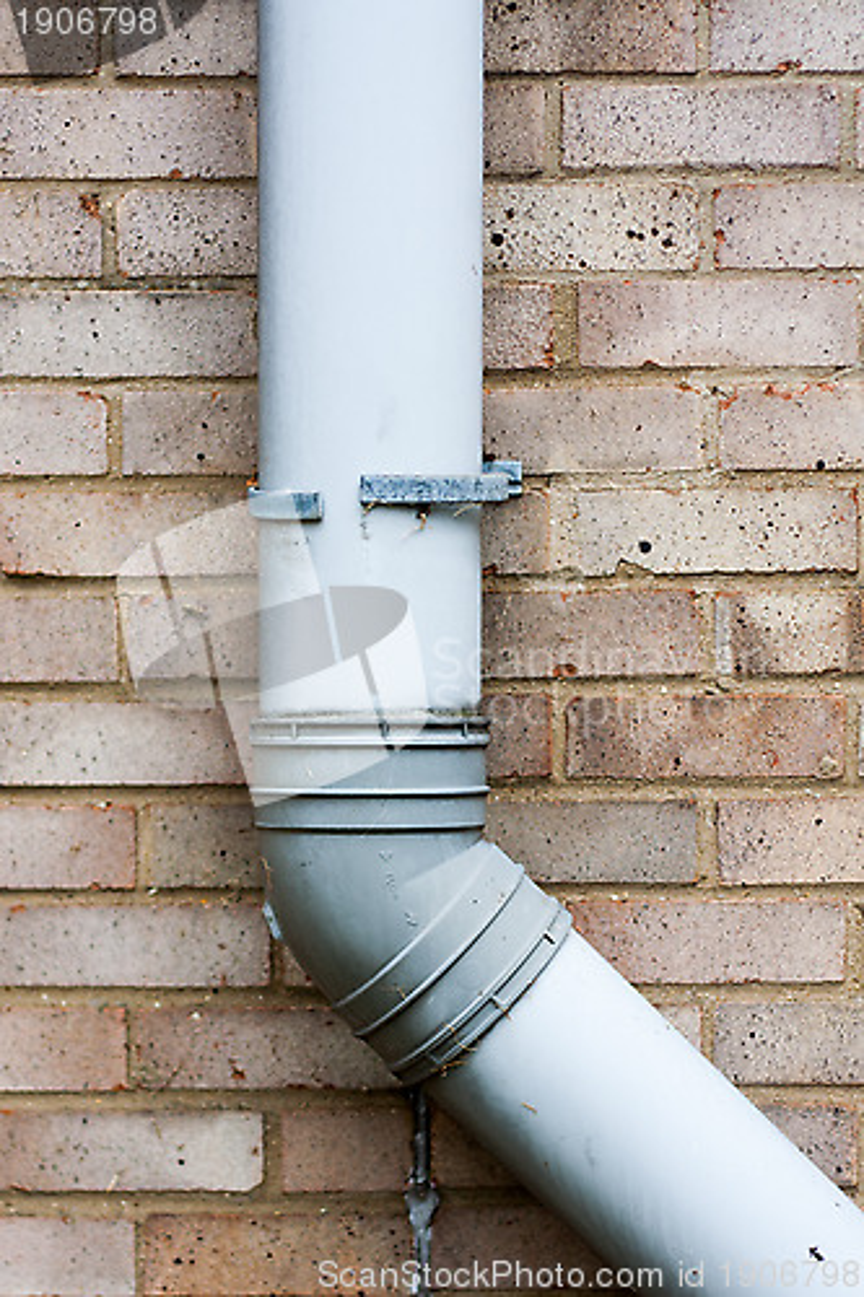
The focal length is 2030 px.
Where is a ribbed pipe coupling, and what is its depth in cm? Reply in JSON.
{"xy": [398, 880], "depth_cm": 134.6}
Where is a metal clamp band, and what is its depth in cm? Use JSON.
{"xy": [447, 488], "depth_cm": 136.8}
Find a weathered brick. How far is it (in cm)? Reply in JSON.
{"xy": [709, 530], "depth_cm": 153.0}
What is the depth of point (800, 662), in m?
1.53
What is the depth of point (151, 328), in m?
1.53
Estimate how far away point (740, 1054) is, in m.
1.53
